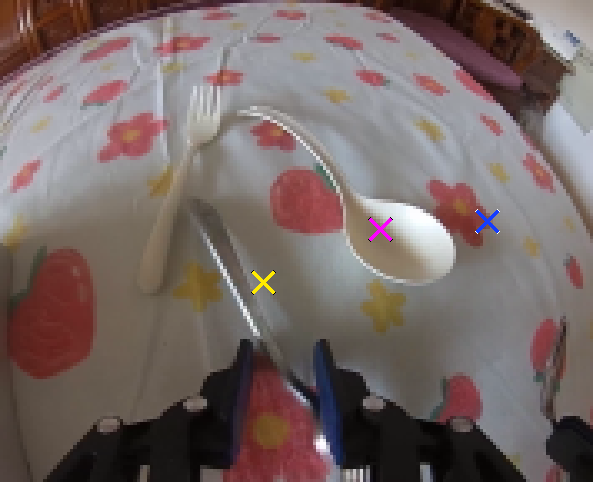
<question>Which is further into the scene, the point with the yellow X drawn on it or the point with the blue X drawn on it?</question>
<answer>The point with the blue X drawn on it.</answer>
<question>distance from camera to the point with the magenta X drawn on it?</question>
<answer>16.1 centimetres.</answer>
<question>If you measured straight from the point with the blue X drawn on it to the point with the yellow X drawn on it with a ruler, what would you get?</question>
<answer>16.6 centimetres.</answer>
